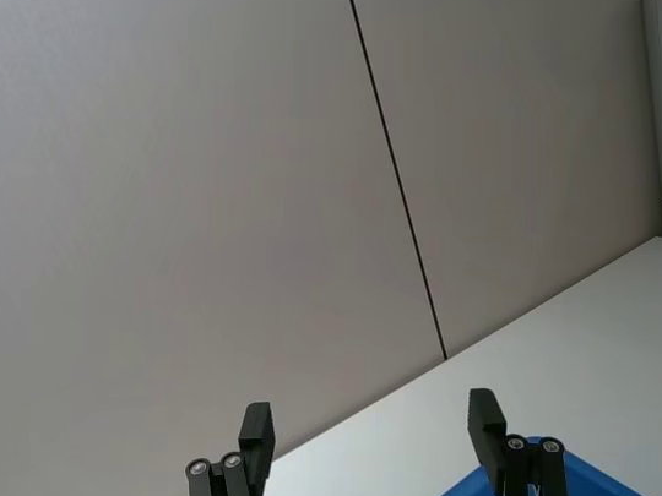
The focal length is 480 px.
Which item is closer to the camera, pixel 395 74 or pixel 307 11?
pixel 307 11

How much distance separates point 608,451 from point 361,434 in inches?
9.45

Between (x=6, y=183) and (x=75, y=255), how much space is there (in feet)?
0.253

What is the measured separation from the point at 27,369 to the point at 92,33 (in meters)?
0.292

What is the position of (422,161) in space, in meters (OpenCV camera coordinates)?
(0.107, -0.101, 0.560)

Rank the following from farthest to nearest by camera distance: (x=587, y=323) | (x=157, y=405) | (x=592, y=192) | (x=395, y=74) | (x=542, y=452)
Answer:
(x=592, y=192) → (x=587, y=323) → (x=395, y=74) → (x=157, y=405) → (x=542, y=452)

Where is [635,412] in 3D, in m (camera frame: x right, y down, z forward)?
(0.281, 0.152, 0.433)

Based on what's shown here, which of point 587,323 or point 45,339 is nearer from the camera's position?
point 45,339

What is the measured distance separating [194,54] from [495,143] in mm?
370

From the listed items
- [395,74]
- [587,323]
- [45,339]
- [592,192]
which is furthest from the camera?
[592,192]

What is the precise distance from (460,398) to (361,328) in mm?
134

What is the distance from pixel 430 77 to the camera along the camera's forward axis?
1.800 ft

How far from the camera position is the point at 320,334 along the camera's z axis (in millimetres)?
537

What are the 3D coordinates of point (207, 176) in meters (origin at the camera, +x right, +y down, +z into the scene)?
(-0.117, -0.068, 0.463)

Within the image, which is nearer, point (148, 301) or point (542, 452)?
point (542, 452)

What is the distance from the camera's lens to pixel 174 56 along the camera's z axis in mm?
437

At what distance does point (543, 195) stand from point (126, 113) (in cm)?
51.8

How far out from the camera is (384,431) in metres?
0.516

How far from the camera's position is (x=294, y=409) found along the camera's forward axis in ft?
1.760

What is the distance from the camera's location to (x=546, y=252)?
66.4 centimetres

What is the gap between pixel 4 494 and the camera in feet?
1.405

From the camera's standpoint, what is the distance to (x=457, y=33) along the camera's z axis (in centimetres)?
55.5

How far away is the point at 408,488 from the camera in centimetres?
43.2
